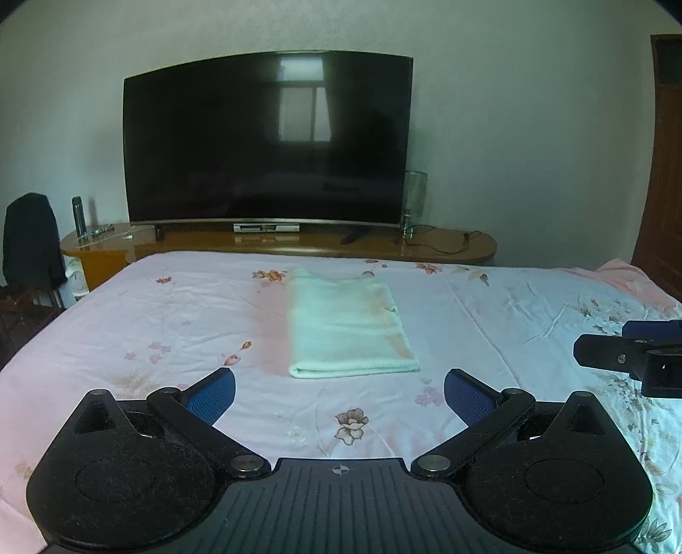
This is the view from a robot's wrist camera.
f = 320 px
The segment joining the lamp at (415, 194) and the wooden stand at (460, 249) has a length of 314 millimeters.
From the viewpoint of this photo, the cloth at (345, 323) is 494 millimeters away.
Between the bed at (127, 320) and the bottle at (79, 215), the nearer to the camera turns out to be the bed.
